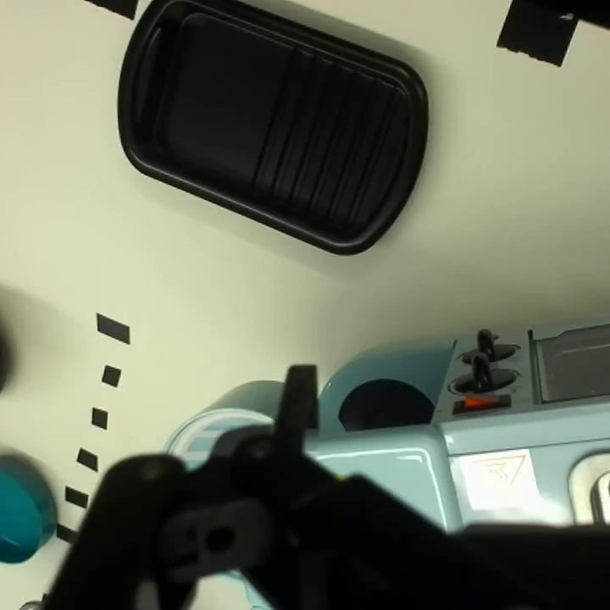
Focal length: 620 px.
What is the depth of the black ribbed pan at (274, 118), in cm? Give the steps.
Real size ≈ 25.7 cm
Opposite edges: (122, 67), (418, 176)
Apparent size = √((418 − 122)² + (176 − 67)²) = 315 px
Distance from the camera = focal length × real size ÷ apparent size = 620 × 25.7 ÷ 315 = 50.6 cm
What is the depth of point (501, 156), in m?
0.476
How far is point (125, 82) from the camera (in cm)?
50.9
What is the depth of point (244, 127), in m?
0.520
